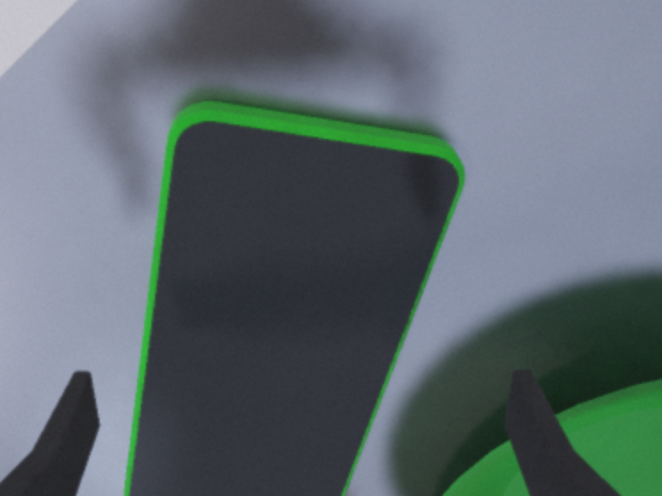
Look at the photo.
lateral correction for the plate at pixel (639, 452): right by 119 mm
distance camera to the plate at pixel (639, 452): 251 mm
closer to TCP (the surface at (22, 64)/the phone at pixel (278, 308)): the phone at pixel (278, 308)
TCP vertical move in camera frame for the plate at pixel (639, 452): down
